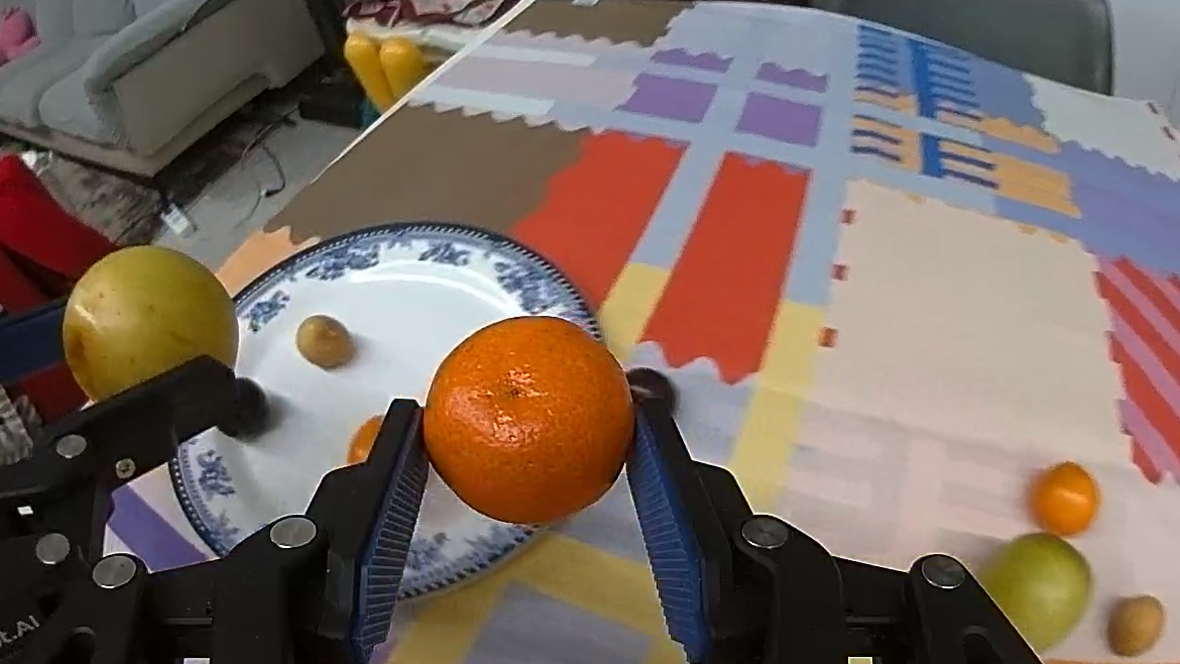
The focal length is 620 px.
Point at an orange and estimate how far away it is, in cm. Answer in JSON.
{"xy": [531, 411], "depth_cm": 10.3}
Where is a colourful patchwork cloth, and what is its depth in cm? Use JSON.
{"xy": [912, 274], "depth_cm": 30.1}
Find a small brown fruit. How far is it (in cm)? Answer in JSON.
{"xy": [324, 338], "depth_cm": 28.8}
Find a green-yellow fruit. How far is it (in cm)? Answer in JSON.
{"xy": [144, 311], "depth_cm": 13.1}
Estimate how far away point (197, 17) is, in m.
1.571
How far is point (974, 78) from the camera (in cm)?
45.8
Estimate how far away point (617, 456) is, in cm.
10.8
